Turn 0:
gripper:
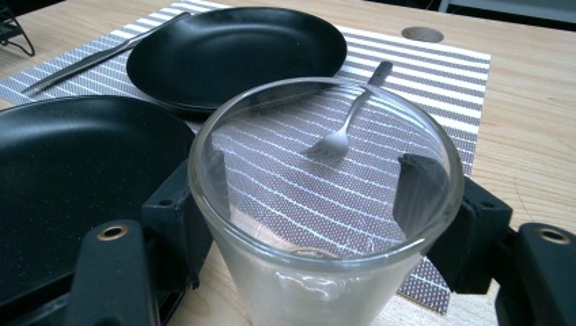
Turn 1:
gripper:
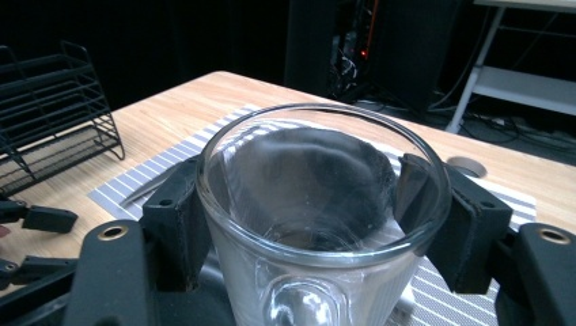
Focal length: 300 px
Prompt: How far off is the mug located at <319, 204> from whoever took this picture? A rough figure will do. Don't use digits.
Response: Fourteen centimetres

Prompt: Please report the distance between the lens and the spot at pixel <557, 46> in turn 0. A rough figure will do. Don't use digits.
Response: Thirty-three centimetres

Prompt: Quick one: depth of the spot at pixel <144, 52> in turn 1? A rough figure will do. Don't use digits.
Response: One hundred eighteen centimetres

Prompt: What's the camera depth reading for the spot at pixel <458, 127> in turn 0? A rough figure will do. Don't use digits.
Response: Twenty-four centimetres

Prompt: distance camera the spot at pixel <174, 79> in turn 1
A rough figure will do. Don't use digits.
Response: One hundred thirty-four centimetres

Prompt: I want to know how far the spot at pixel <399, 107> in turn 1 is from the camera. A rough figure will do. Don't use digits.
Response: One hundred ninety-four centimetres

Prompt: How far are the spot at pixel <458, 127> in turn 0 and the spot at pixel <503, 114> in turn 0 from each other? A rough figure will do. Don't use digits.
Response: Five centimetres

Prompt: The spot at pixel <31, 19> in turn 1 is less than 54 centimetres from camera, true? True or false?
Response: False

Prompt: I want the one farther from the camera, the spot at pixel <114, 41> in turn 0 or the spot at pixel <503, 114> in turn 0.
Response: The spot at pixel <114, 41> in turn 0

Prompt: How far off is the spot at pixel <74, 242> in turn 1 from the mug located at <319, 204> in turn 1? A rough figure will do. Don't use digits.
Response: Twenty-nine centimetres

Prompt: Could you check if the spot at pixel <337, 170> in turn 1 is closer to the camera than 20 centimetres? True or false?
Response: True

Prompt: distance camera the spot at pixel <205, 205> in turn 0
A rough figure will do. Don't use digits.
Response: Seven centimetres

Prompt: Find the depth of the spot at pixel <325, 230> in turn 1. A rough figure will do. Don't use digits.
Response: Fourteen centimetres

